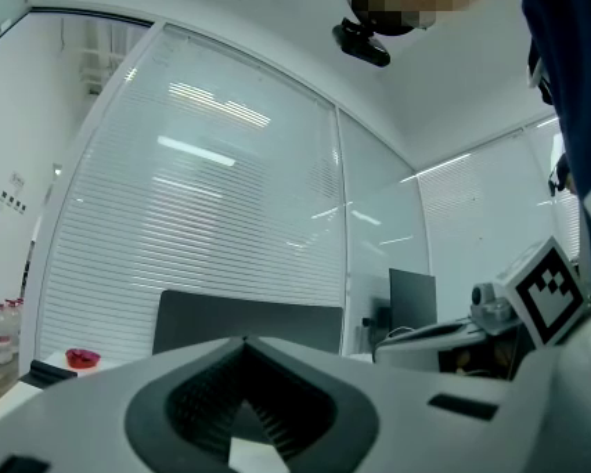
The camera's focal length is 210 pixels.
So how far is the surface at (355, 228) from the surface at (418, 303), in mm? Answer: Straight line: 648 millimeters.
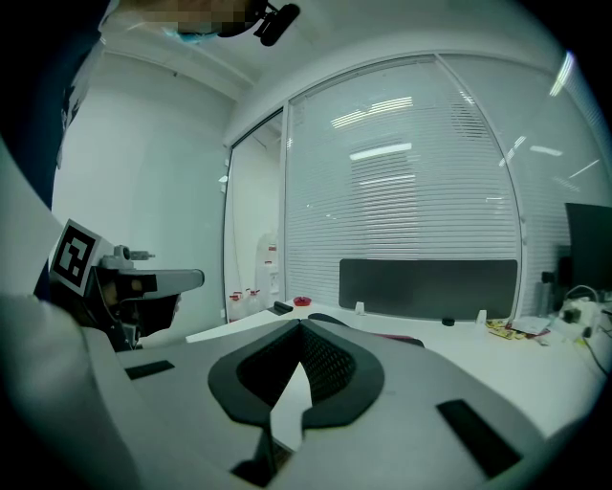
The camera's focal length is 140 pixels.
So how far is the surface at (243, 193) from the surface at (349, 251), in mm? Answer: Straight line: 1713 millimeters.
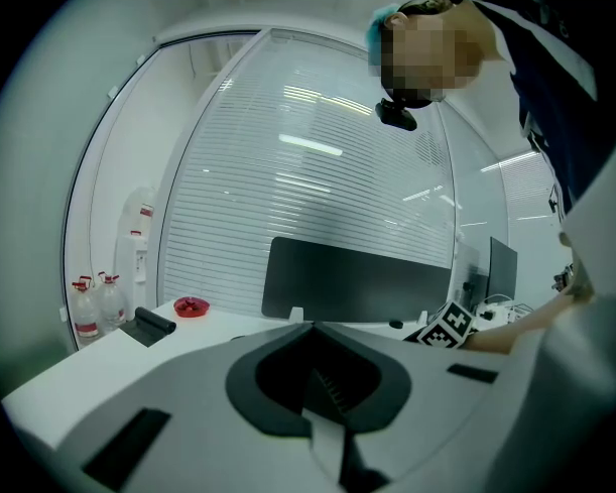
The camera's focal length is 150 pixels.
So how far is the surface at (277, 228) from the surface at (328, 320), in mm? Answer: Straight line: 327 millimeters.
